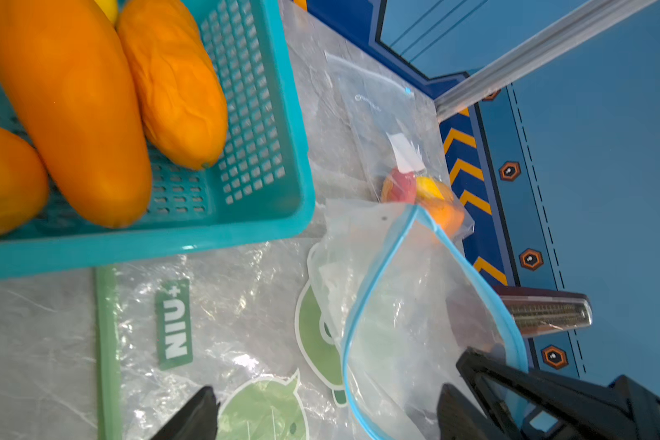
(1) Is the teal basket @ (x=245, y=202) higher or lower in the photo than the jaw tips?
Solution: higher
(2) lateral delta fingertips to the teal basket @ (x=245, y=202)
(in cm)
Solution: left 7.6
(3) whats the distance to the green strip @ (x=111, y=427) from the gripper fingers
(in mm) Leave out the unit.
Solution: 195
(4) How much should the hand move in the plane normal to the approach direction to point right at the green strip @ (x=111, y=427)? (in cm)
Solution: left 15.3, down 10.8
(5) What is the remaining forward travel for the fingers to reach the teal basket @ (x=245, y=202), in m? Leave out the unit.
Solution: 0.177
